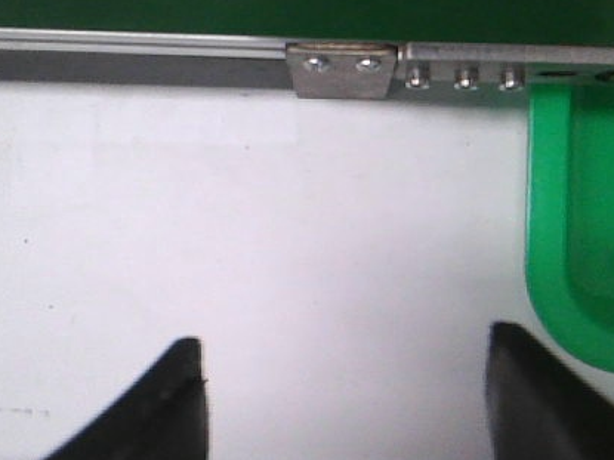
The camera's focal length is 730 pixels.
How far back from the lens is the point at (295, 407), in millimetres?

276 mm

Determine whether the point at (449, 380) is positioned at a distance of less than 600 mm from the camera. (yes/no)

yes

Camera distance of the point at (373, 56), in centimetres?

21.3 cm

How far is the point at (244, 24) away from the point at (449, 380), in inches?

5.9 in

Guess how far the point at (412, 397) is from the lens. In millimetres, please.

275 mm

